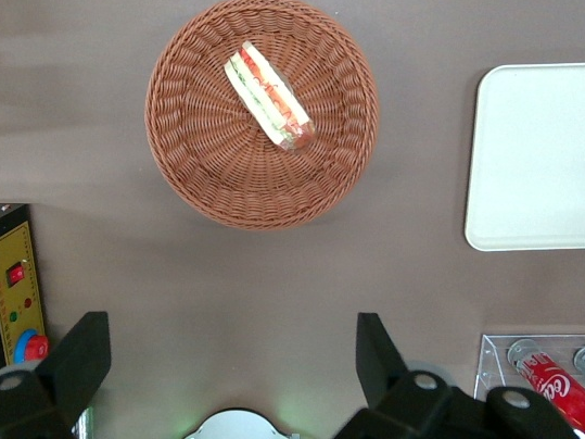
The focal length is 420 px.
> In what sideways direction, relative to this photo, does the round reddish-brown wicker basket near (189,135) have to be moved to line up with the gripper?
right
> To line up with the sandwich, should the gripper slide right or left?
right
